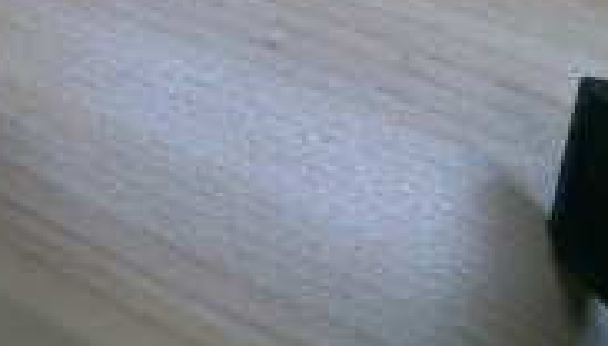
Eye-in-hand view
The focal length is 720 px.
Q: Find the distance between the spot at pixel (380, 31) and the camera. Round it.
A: Around 12 cm
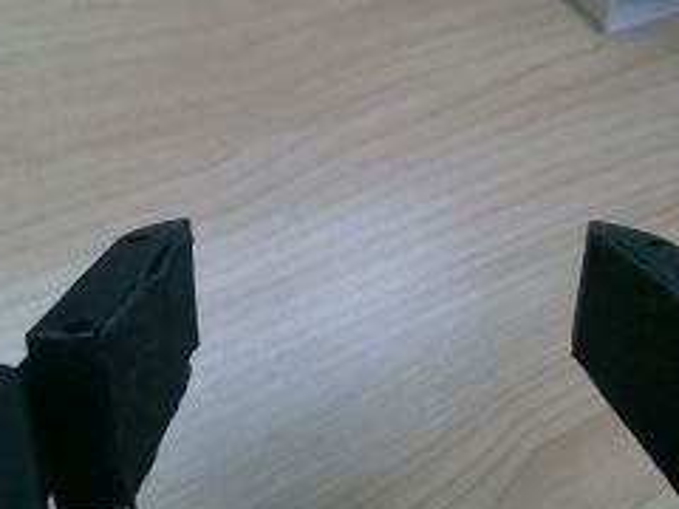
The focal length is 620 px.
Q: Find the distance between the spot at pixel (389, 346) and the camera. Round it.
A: Around 17 cm
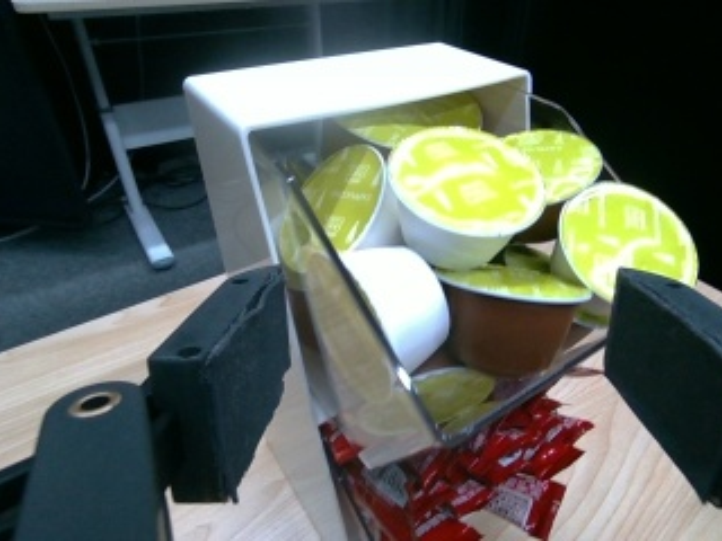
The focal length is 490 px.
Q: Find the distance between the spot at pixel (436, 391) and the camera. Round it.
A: Around 16 cm
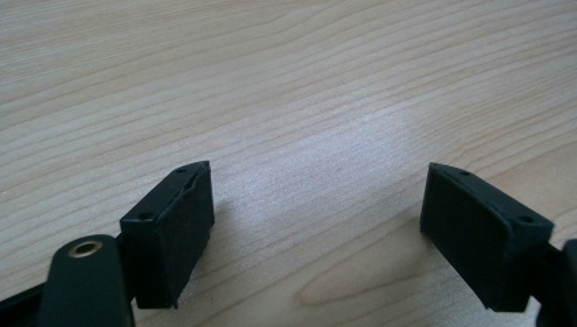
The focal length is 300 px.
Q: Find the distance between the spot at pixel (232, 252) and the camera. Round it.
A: Around 10 cm
